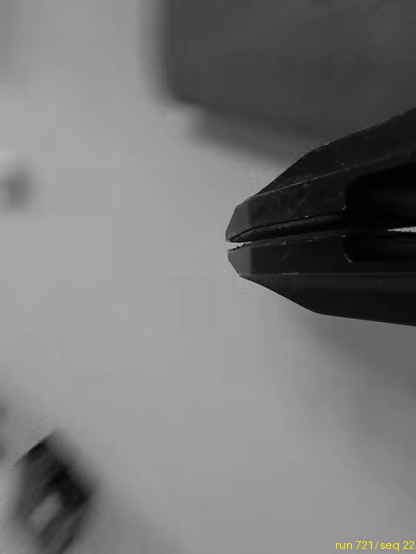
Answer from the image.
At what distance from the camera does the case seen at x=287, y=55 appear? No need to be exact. 13 cm
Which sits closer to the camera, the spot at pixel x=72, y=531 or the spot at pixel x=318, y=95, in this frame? The spot at pixel x=318, y=95
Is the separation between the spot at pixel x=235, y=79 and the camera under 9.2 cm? No
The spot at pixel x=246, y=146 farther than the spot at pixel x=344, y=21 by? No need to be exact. 4 cm
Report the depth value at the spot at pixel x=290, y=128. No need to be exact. 14 cm
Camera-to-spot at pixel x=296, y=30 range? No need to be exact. 13 cm
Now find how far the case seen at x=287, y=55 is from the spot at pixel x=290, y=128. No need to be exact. 3 cm
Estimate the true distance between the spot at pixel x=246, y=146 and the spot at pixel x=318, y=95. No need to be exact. 4 cm
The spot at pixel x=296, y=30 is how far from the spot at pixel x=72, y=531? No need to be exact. 52 cm
